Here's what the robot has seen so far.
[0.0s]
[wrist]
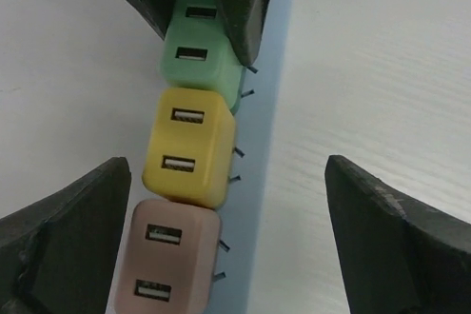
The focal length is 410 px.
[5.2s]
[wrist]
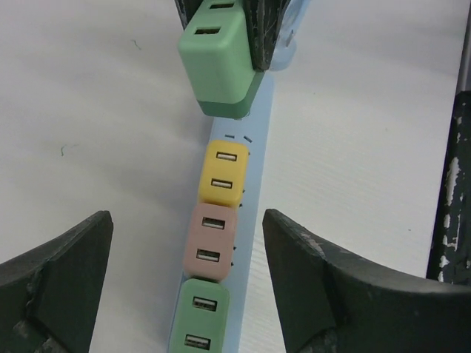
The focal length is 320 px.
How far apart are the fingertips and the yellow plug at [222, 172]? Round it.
0.05m.
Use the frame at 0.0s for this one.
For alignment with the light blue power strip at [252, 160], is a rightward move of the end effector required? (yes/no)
Yes.
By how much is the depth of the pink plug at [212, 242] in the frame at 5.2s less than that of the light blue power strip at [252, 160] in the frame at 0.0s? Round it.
0.05m.
